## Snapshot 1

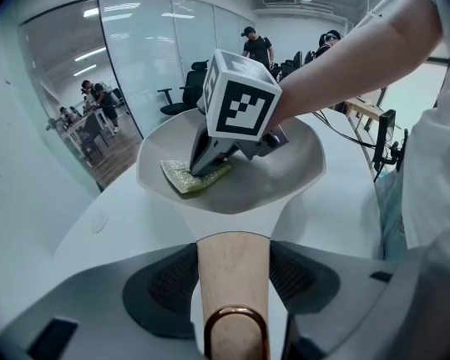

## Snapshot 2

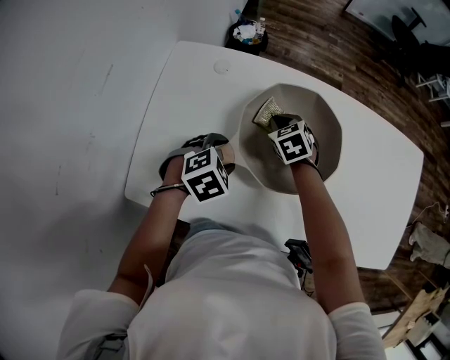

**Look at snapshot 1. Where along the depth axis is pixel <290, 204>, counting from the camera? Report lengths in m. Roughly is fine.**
About 0.21 metres

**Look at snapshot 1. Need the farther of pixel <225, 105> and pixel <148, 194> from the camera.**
Pixel <148, 194>

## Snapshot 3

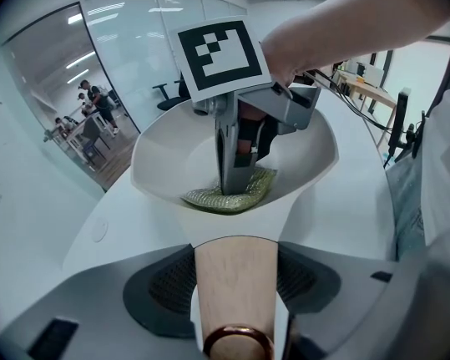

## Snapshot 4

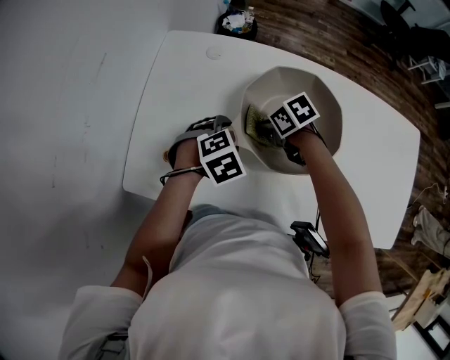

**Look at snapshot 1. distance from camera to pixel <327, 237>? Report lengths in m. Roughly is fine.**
About 0.16 metres

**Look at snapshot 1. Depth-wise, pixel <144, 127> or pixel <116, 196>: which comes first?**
Pixel <116, 196>

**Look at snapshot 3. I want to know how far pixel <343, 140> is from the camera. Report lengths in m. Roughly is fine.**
About 0.25 metres

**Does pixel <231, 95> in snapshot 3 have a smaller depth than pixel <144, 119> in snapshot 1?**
Yes

